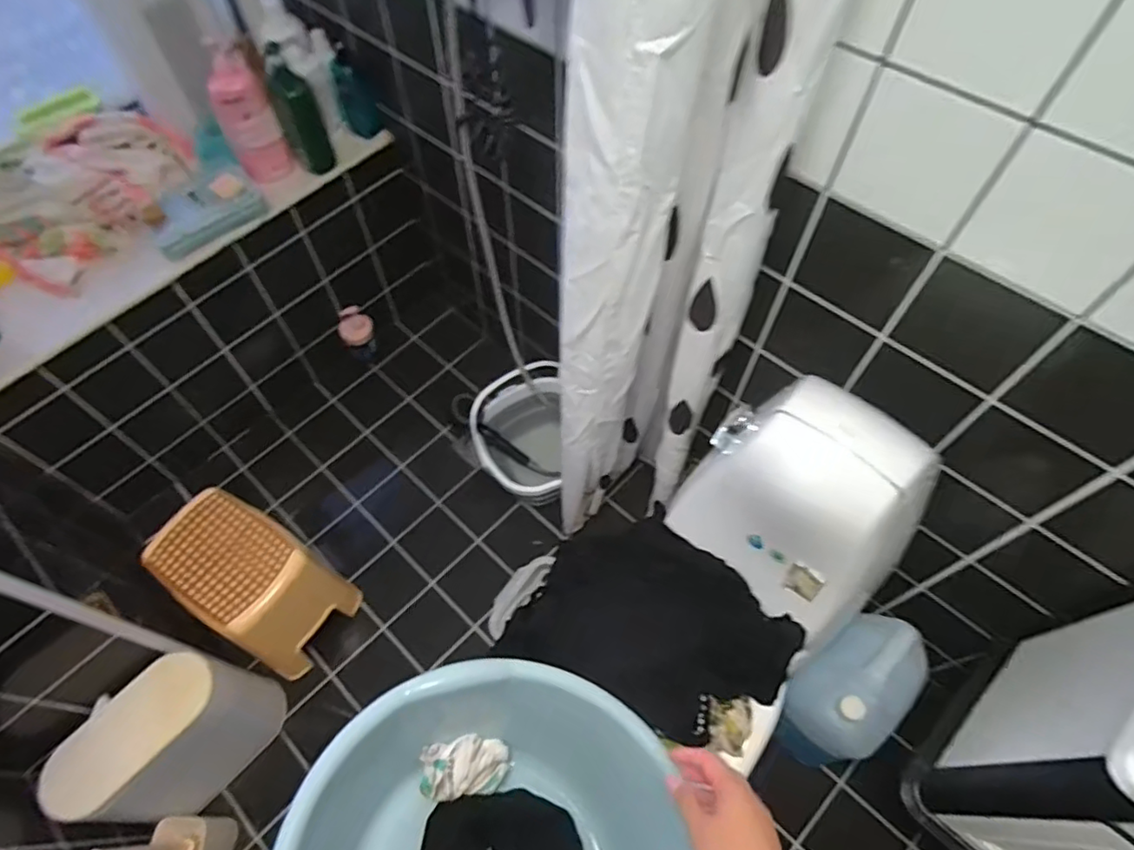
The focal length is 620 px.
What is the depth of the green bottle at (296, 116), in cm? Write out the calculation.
Edges: (267, 41), (324, 174)
Actual span ≈ 30.4 cm
Apparent span = √((324 − 267)² + (174 − 41)²) = 145 px
Distance from the camera = focal length × actual span / apparent span = 620 × 30.4 / 145 = 130.0 cm
